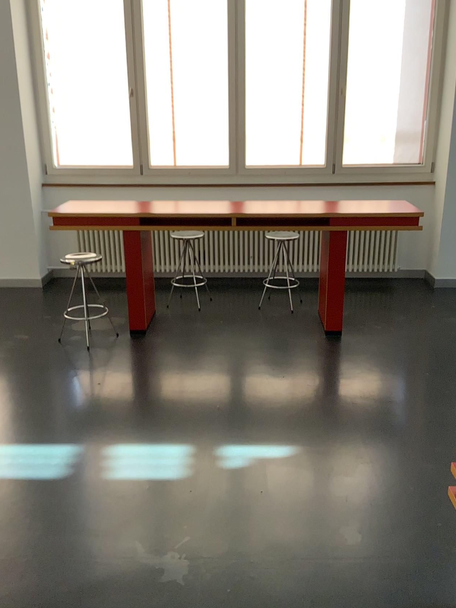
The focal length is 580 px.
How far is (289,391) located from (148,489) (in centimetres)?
114

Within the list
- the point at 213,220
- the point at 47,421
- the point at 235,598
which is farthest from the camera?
the point at 213,220

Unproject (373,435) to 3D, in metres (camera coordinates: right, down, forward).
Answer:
(0.73, 0.65, 2.91)

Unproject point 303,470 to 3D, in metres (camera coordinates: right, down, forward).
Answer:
(0.34, 0.75, 2.64)

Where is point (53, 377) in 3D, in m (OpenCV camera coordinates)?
(-1.06, 0.45, 3.55)

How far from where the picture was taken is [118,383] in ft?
11.4

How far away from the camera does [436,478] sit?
2563mm

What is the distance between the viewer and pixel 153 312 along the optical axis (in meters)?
4.63

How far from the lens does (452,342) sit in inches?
160

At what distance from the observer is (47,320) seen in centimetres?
453

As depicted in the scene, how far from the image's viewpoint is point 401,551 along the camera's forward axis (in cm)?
215

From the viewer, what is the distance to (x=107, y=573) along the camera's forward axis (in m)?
2.08

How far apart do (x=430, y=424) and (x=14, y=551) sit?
202cm

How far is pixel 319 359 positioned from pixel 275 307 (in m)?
1.03

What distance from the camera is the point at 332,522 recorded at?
7.58ft

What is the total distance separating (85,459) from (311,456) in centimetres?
105

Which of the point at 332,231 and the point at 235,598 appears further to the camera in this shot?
the point at 332,231

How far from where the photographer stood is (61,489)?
2.53 meters

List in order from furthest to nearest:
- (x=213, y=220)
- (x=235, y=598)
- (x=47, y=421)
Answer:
(x=213, y=220) > (x=47, y=421) > (x=235, y=598)

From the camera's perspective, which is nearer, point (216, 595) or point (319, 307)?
point (216, 595)

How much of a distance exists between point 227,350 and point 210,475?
1401 millimetres

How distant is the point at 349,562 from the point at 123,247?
8.65 feet

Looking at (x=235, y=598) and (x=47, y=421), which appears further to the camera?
(x=47, y=421)
